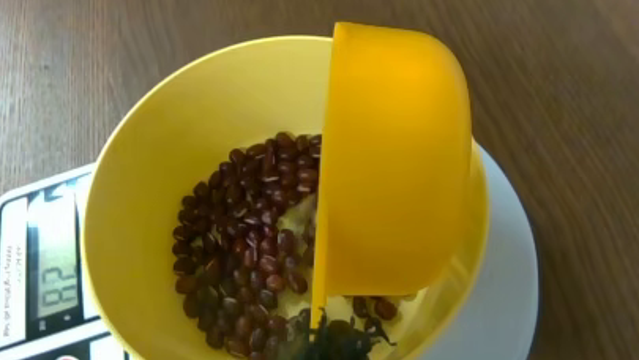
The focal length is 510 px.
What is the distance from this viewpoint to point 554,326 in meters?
0.210

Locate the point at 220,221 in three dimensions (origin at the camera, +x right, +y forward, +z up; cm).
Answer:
(-3.7, 19.1, -1.5)

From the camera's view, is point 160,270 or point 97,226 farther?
point 160,270

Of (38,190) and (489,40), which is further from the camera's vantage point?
(489,40)

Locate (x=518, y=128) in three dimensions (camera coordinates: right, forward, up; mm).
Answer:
(100, 255, 26)

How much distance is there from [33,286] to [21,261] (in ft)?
0.046

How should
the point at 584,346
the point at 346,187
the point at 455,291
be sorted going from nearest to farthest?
the point at 346,187 → the point at 455,291 → the point at 584,346

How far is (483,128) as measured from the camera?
25.7 cm

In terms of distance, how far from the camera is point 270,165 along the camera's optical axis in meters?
0.200

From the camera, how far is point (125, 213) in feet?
0.546

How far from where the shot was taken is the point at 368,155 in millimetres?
95

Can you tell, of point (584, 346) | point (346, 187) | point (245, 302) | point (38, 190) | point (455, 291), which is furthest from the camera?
point (38, 190)

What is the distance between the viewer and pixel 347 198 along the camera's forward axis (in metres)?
0.095

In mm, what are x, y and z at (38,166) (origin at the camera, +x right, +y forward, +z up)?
(-142, 260, 7)

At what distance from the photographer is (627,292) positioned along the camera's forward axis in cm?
21.5

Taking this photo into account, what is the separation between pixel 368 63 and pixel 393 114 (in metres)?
0.012

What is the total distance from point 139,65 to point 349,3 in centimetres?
12.7

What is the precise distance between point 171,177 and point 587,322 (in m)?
0.176

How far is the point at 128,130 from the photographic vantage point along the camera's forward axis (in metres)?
0.168

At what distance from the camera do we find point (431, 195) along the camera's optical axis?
9.7 centimetres

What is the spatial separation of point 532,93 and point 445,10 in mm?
73

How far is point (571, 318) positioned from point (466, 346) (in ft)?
0.221

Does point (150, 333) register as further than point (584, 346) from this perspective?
No
